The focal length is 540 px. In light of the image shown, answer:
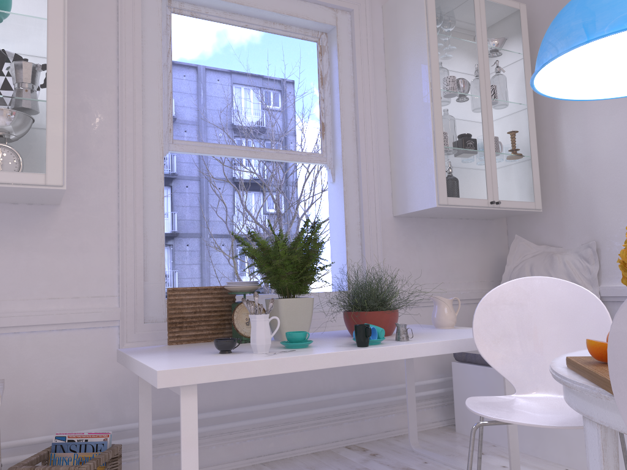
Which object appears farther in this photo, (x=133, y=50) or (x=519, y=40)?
(x=519, y=40)

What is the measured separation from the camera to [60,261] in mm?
2357

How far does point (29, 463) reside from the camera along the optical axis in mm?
1896

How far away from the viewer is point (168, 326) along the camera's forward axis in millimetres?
2247

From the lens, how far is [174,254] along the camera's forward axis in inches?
233

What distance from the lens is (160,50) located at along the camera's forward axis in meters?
2.70

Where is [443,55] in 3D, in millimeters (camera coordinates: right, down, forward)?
(722, -993, 3011)

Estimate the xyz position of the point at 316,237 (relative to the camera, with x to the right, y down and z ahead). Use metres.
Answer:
(0.01, 0.01, 2.26)

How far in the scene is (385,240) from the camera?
10.4 feet

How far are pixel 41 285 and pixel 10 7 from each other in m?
1.10

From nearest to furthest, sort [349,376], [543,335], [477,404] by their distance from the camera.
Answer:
1. [477,404]
2. [543,335]
3. [349,376]

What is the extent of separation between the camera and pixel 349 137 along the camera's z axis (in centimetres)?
318

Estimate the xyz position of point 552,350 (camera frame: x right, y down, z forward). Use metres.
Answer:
(0.82, 0.40, 1.85)

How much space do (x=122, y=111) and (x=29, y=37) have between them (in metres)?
0.56

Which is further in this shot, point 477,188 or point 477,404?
point 477,188

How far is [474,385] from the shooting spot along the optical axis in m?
2.91

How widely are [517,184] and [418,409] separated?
4.72 ft

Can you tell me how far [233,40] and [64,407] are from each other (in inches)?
80.4

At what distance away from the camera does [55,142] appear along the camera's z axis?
2.03m

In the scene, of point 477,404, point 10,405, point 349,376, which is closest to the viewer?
point 477,404

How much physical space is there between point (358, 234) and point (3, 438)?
1965 millimetres

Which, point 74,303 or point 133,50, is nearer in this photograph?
point 74,303

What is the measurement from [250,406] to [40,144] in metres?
1.50
